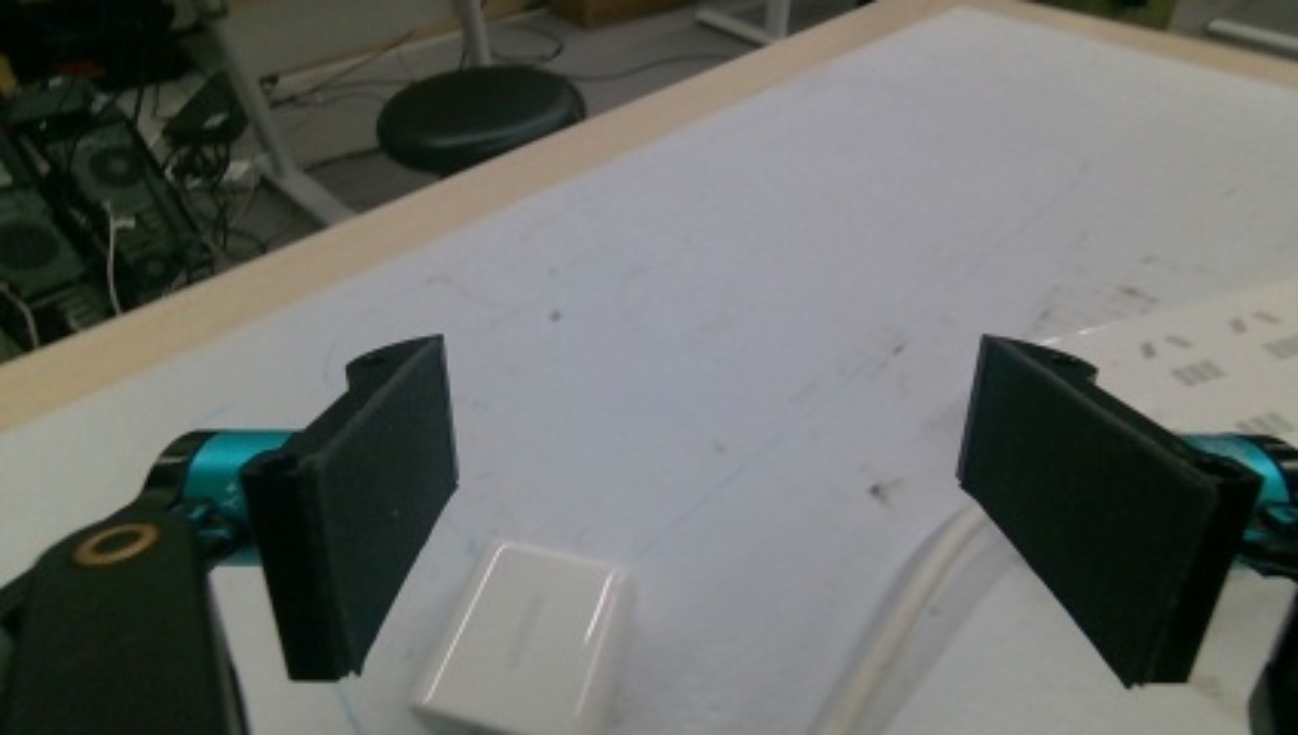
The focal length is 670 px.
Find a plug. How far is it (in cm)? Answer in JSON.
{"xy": [525, 638], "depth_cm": 17.5}
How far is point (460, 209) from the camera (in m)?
0.367
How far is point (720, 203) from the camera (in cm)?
36.5
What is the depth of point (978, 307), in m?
0.301
